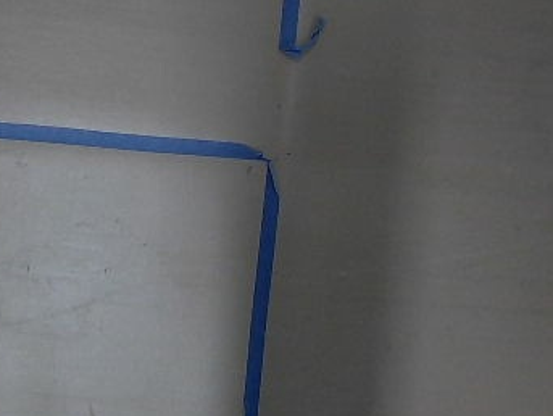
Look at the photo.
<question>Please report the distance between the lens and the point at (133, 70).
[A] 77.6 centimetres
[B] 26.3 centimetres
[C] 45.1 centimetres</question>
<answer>[C] 45.1 centimetres</answer>
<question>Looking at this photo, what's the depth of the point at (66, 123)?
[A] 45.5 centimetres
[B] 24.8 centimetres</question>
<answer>[A] 45.5 centimetres</answer>
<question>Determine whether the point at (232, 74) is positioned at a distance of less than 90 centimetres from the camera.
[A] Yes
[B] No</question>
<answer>[A] Yes</answer>
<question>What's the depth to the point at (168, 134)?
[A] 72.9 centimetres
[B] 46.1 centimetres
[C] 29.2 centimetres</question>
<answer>[B] 46.1 centimetres</answer>
